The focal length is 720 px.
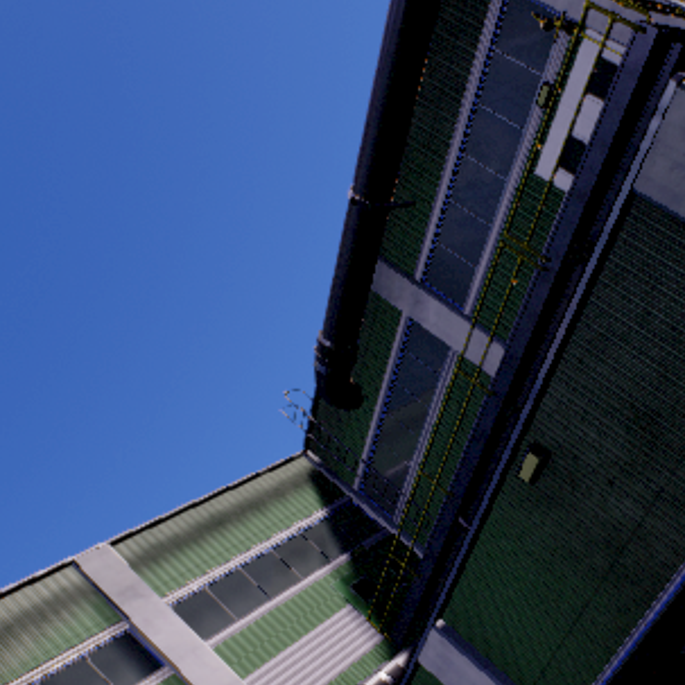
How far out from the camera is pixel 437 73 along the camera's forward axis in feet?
59.1

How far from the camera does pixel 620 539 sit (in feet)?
26.2

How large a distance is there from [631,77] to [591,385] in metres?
6.03

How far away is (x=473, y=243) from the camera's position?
18.5 m

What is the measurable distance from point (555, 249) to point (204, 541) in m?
13.8

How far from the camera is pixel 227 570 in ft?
68.5

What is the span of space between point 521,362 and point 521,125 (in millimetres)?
5821

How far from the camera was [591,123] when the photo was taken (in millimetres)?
15373

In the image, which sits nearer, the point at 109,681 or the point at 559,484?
the point at 559,484

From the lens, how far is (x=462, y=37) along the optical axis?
17308mm

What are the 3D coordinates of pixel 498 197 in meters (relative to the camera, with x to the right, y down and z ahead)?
(3.82, -3.39, 17.70)

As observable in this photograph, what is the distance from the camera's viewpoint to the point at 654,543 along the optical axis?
7.64 m

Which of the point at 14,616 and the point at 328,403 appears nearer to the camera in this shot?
the point at 14,616

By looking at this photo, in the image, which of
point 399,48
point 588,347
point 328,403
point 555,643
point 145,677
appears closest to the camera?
point 588,347

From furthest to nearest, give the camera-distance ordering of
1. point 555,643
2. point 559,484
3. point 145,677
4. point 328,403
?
point 328,403
point 145,677
point 555,643
point 559,484

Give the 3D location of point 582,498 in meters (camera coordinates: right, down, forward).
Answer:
(2.90, 1.87, 8.25)

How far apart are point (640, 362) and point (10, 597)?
1750 cm

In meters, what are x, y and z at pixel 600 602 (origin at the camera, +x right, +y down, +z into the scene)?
(3.26, 3.28, 8.40)

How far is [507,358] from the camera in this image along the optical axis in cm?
1437

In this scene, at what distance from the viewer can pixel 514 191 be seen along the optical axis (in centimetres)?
1718

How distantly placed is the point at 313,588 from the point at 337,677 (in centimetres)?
297

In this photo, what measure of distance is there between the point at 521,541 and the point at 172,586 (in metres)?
13.6

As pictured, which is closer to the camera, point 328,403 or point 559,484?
point 559,484
